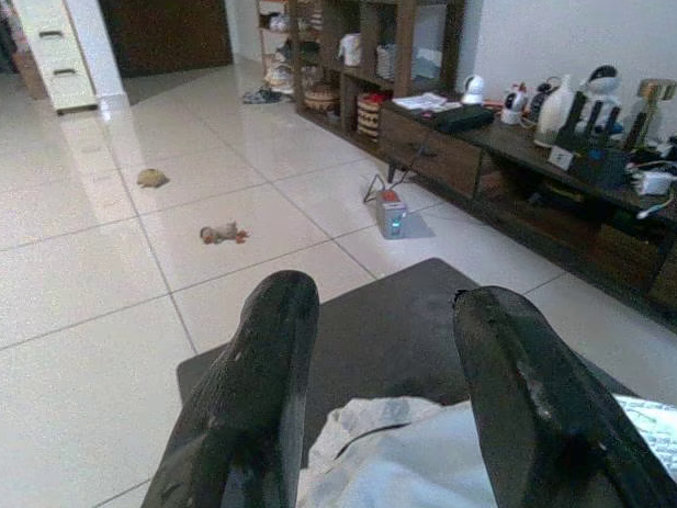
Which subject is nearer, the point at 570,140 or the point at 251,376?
the point at 251,376

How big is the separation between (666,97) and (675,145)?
13.8 cm

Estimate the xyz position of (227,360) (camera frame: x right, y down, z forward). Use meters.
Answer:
(-0.017, 0.017, 0.070)

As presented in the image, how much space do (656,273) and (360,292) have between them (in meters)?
0.775

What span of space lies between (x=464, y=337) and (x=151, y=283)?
1.428 m

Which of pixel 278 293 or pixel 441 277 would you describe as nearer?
pixel 278 293

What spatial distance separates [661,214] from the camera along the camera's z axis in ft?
3.301

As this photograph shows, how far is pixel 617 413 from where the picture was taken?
6.3 cm

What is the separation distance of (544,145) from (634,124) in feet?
0.782

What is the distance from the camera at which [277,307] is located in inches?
3.05

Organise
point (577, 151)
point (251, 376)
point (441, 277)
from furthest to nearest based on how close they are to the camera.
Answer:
point (577, 151) → point (441, 277) → point (251, 376)

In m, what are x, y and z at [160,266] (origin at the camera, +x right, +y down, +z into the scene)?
(-0.580, 0.039, 1.461)

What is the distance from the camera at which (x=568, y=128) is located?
3.951 ft

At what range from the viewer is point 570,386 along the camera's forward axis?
6.4cm

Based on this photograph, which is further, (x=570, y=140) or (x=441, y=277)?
(x=570, y=140)

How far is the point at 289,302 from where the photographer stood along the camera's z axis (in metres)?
0.078

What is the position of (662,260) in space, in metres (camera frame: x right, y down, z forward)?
(0.760, 0.015, 1.028)

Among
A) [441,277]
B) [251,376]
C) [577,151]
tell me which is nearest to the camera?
[251,376]

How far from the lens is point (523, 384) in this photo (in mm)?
66

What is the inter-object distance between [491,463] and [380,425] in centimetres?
38.3

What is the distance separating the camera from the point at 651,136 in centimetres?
136.4

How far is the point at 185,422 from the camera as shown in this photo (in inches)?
2.52
